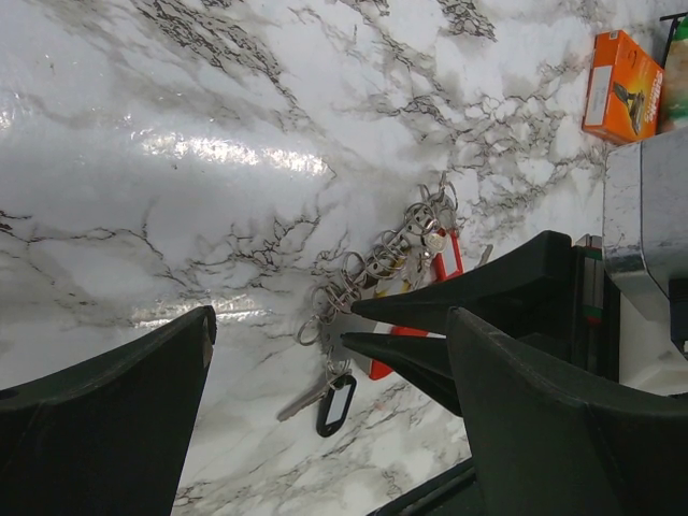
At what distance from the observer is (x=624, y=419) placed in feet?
0.179

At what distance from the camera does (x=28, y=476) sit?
0.064 m

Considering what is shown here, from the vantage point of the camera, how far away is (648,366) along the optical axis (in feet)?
0.534

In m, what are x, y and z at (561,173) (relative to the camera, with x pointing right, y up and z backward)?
(0.230, 0.096, -0.448)

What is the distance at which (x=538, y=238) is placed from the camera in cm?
16.8

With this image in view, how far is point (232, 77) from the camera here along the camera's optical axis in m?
0.196

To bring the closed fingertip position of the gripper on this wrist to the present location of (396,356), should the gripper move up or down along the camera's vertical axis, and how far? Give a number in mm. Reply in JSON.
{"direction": "down", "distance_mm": 27}

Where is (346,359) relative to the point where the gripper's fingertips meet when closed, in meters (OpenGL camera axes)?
(0.006, -0.044, -0.127)

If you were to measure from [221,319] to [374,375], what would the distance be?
0.400 feet

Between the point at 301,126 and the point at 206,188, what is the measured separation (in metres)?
0.063

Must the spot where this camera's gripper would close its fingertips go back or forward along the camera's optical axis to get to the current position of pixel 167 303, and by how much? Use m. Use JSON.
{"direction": "forward", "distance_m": 0.044}

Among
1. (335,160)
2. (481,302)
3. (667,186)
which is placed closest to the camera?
(667,186)

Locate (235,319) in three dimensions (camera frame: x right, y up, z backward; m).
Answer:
(-0.058, -0.029, -0.219)

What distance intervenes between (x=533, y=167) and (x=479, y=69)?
0.419 ft

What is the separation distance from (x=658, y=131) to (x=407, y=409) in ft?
1.779

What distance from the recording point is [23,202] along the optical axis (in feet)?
0.499

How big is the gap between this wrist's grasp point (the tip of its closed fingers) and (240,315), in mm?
87

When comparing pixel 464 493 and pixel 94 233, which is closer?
pixel 94 233

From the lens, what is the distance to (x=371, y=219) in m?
0.271

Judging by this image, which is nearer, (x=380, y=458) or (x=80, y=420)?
(x=80, y=420)

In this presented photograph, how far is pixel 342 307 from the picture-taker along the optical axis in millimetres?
263

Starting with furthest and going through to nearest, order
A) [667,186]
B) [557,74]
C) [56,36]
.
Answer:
1. [557,74]
2. [56,36]
3. [667,186]

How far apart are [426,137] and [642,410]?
257 millimetres

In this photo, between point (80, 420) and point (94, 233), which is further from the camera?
point (94, 233)

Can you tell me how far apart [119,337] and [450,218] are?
9.39 inches

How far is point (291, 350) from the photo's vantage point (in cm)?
24.7

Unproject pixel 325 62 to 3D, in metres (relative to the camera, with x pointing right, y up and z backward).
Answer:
(-0.012, 0.109, -0.228)
